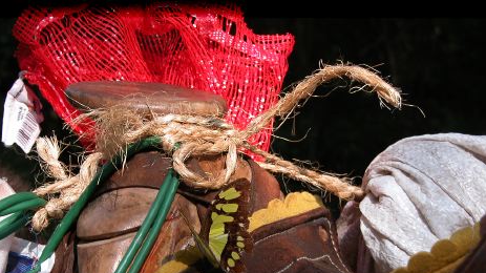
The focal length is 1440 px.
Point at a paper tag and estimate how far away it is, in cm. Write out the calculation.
Pixel: (21, 117)
Endpoints: (20, 78), (21, 148)
Size in pixels = sqrt((21 - 20)^2 + (148 - 78)^2) = 70 px
Physical size ≈ 7.4 cm
Depth = focal length * physical size / size in pixels = 1440 * 7.4 / 70 = 152.2 cm
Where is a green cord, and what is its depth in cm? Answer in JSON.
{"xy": [140, 256], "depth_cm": 129.9}
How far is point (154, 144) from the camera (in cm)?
136.0
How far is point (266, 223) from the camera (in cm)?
135.0
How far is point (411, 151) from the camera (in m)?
1.336
